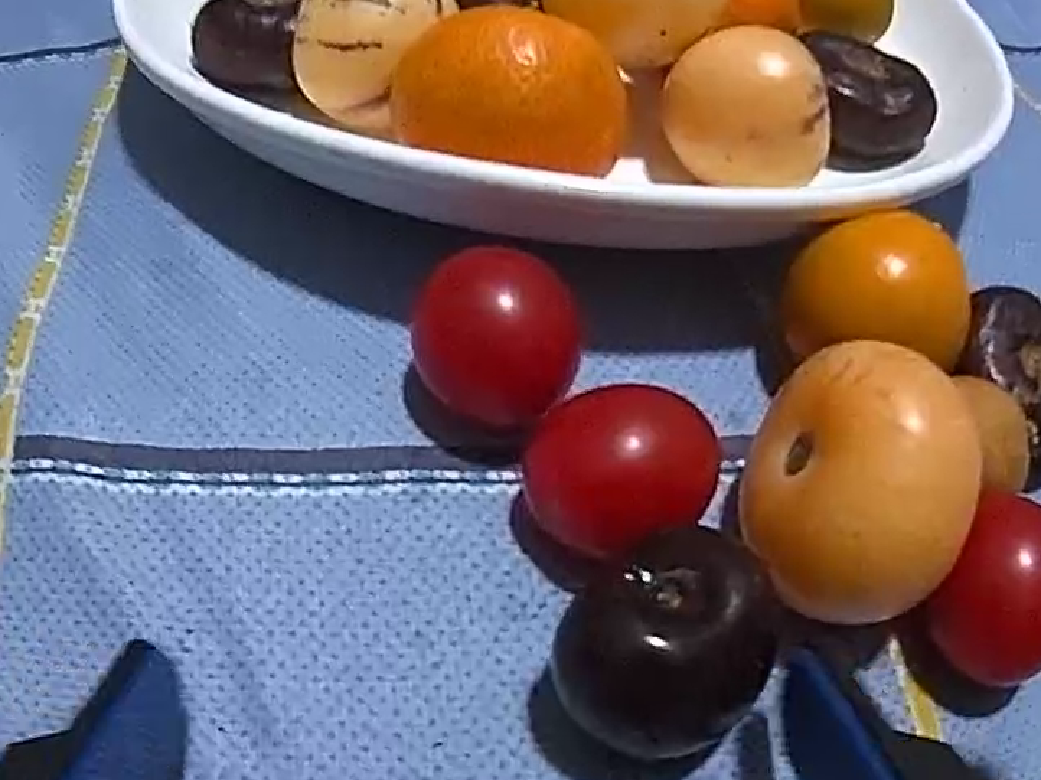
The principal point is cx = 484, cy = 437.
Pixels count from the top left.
[request] Find the dark plum in the camera frame (x right, y down, z forward) and report its coordinates in centimeters.
[reply] (2.4, 2.9, 10.7)
